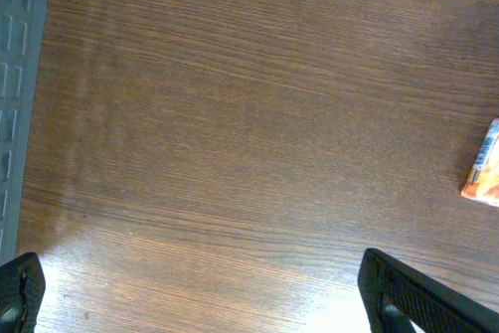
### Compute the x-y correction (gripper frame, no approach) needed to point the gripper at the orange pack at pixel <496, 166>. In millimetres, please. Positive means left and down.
(-252, 58)

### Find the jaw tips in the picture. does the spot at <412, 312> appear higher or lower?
lower

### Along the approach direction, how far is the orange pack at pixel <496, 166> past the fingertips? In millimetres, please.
173

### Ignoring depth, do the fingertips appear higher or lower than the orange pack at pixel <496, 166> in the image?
lower

